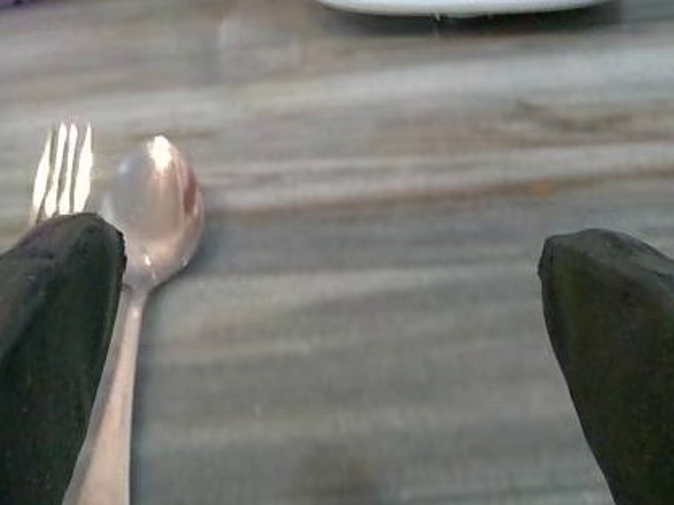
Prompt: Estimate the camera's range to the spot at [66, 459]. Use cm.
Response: The spot at [66, 459] is at a depth of 7.7 centimetres.

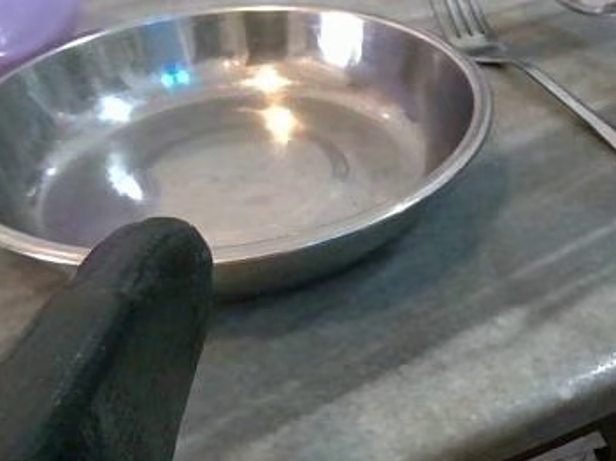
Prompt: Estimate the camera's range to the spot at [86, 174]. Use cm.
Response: The spot at [86, 174] is at a depth of 22.8 centimetres.

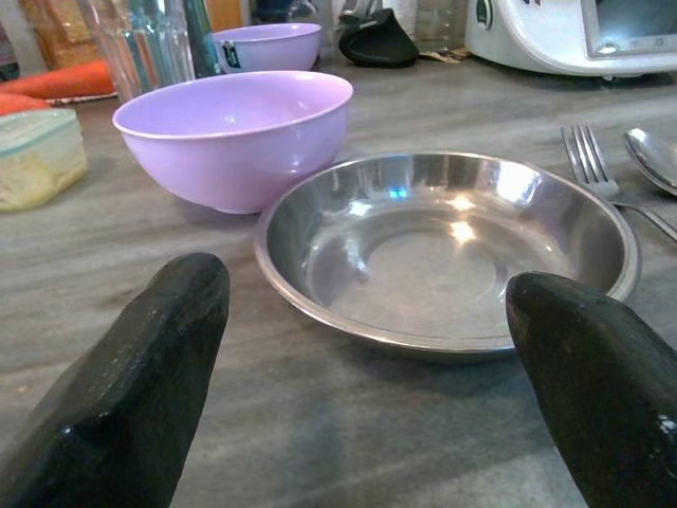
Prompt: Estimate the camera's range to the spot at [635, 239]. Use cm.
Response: The spot at [635, 239] is at a depth of 16.1 centimetres.

